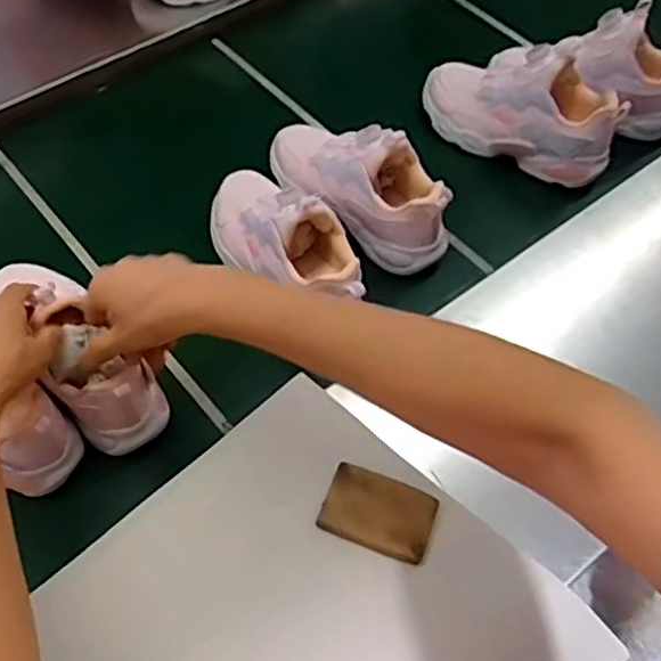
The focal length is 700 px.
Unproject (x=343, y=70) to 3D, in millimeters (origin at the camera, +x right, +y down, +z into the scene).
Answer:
(15, -396, 1116)

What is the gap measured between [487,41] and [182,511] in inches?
31.62

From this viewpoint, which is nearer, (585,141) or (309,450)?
(309,450)

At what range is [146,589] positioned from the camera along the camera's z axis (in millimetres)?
430

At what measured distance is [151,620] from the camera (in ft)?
1.384

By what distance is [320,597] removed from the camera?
44.9cm

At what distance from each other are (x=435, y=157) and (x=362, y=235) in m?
0.354

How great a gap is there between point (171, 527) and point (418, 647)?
0.582ft

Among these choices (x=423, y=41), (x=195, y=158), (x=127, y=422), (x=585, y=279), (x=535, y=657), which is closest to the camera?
(x=535, y=657)

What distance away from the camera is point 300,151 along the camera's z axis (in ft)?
2.401

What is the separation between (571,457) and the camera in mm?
355

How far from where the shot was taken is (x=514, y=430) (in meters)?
0.371

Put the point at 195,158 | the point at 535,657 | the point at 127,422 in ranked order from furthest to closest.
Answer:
the point at 195,158
the point at 127,422
the point at 535,657

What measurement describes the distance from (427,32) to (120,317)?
760 mm

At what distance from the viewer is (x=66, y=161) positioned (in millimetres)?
1224

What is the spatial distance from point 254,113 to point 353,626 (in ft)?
2.989

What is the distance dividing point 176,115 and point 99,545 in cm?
92.1

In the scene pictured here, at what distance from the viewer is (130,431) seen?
553 millimetres

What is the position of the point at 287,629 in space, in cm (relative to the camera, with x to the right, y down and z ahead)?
(-2.8, 19.3, 43.7)

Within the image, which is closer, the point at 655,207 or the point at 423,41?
the point at 655,207

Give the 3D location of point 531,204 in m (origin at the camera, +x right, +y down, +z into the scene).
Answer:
(0.246, -0.154, 0.918)

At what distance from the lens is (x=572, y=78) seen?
0.785 metres

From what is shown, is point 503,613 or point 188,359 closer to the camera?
point 503,613
